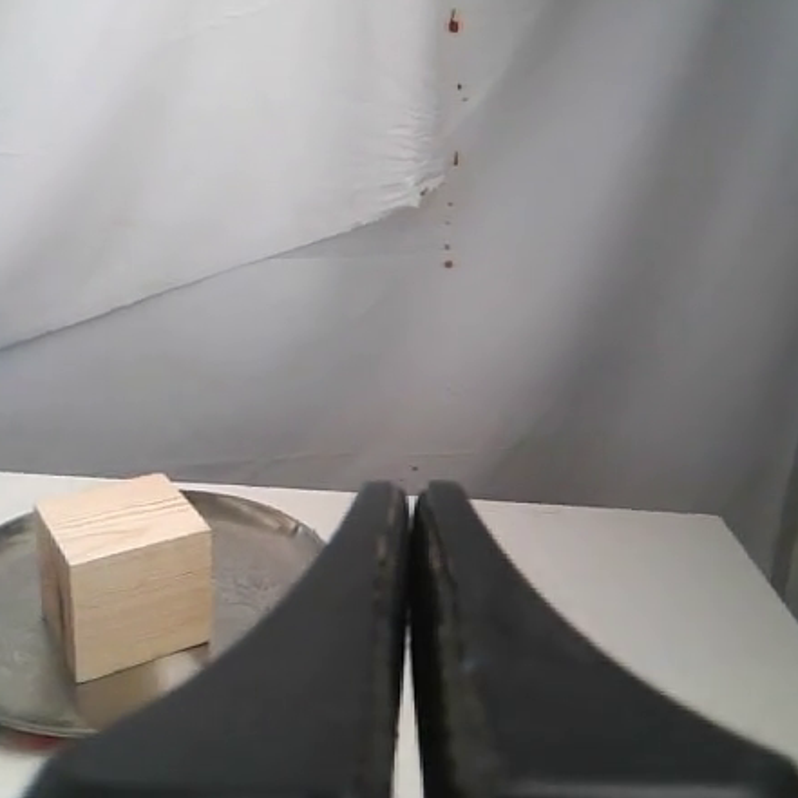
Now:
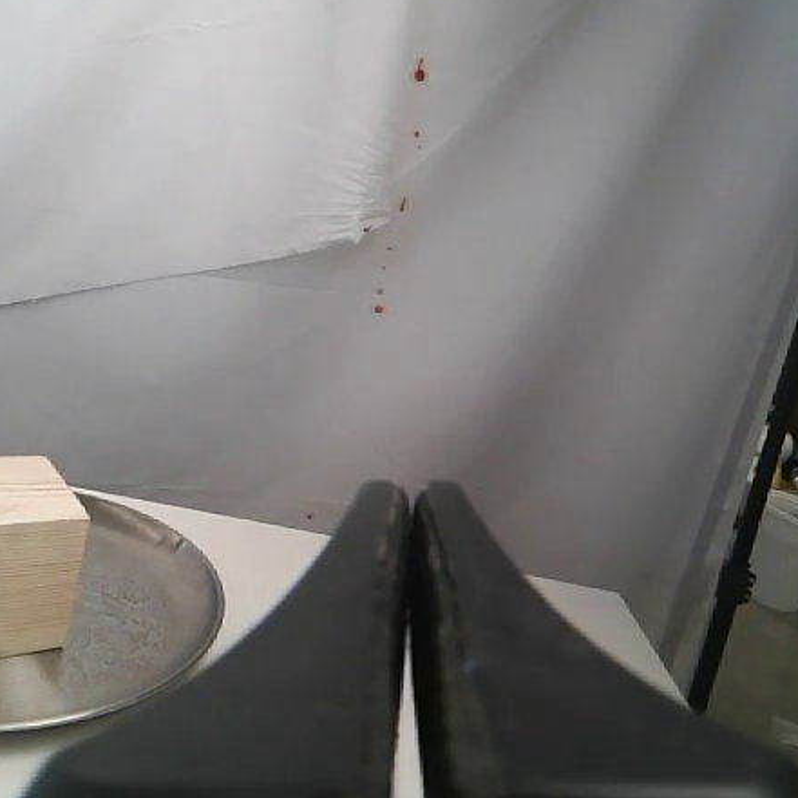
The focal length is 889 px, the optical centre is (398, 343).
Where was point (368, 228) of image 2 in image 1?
[424, 191]
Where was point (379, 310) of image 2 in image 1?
[449, 265]
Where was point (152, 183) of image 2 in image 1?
[215, 180]
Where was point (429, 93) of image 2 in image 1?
[465, 42]
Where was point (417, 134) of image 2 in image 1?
[459, 87]
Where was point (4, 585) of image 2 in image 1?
[148, 597]
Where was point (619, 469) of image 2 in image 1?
[711, 383]
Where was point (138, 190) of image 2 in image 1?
[203, 189]
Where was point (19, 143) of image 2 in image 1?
[87, 164]
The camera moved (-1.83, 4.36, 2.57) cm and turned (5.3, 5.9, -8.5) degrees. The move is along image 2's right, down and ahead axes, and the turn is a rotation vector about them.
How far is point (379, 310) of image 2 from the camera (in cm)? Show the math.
Same point in image 1: (449, 265)
Lens distortion: small
Without the rotation = (449, 265) rotated by (-5.3, -5.9, 8.5) degrees = (362, 349)
Shift in y = 349 - 310 = 39 px
Pixels from centre = 349 - 343 = 6 px
Depth = (focal length · move down - pixels from centre · move ahead) / shift = (889 · 4.36 - 6 · 2.57) / 39 = (3876.04 - 15.42) / 39 = 3860.62 / 39 = 99.0 cm
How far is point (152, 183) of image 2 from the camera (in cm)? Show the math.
Same point in image 1: (215, 180)
Lens distortion: small
Without the rotation = (215, 180) rotated by (-5.3, -5.9, 8.5) degrees = (141, 228)
Shift in y = 228 - 183 = 45 px
Pixels from centre = 228 - 343 = -115 px
Depth = (focal length · move down - pixels from centre · move ahead) / shift = (889 · 4.36 - (-115) · 2.57) / 45 = (3876.04 - (-295.55)) / 45 = 4171.59 / 45 = 92.7 cm
